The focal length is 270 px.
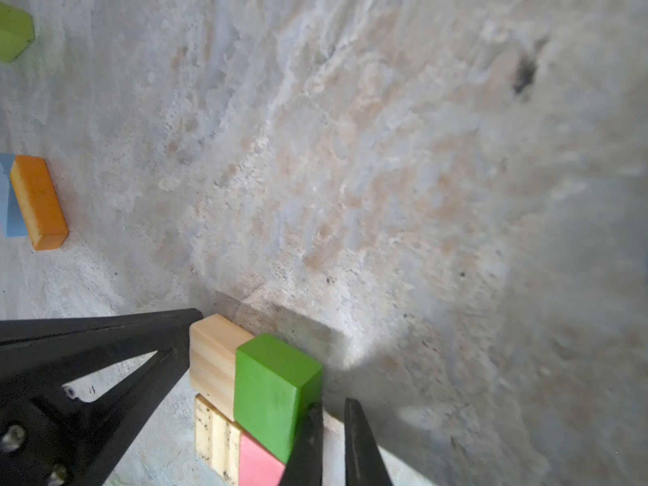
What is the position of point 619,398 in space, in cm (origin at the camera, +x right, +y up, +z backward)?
(6.6, -3.2, -5.7)

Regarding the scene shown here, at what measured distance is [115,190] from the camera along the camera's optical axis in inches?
6.49

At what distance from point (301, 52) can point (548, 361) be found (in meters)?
0.108

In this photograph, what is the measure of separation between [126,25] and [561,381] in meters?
0.212

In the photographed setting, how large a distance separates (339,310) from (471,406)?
0.153 feet

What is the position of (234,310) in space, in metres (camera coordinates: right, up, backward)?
(-0.040, -0.029, -0.121)

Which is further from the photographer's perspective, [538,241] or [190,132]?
[190,132]

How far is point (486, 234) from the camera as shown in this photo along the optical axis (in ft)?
0.223

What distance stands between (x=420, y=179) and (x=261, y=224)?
61 millimetres

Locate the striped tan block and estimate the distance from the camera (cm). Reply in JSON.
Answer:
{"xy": [216, 438], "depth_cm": 11.4}

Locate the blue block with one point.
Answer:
(3, 201)

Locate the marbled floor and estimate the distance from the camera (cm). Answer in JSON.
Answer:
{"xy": [420, 211], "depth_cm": 7.6}

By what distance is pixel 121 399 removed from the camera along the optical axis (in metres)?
0.112

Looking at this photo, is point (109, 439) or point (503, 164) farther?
point (109, 439)

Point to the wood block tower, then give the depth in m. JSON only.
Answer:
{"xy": [248, 404], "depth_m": 0.097}

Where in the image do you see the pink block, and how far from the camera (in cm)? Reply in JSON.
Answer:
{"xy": [258, 463], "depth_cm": 10.1}

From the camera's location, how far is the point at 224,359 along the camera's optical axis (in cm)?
10.5

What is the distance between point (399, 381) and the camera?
8.3 centimetres

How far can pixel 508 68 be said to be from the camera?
63 mm

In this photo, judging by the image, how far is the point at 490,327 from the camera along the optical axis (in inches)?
2.71

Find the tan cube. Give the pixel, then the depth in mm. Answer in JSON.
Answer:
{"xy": [212, 357], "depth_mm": 109}

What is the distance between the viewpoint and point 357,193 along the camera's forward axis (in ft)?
0.281

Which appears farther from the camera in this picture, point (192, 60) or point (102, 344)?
point (192, 60)
